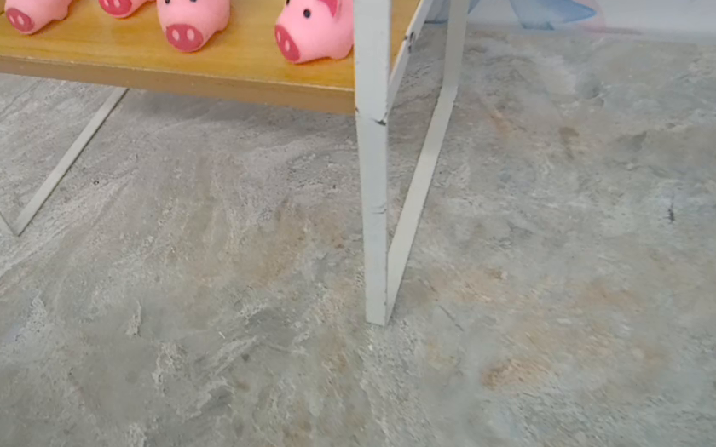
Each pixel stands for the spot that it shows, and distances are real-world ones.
How much is the distance from the spot at (545, 412) to the spot at (116, 243)?

My estimate is 0.287 m.

What distance is the spot at (379, 291) from the camera at?

The spot at (379, 291) sits about 0.314 m away.

Say whether the spot at (119, 372) is located less than 0.5 m from the camera that shot this.

Yes.

Give the depth of the spot at (78, 413) relative to the camera.

The spot at (78, 413) sits about 0.310 m away.

How far is the spot at (46, 332) from where the picture was taken?

0.344 m, roughly.

Pick the nearer of the spot at (545, 412) and the spot at (116, 243).

The spot at (545, 412) is nearer the lens.

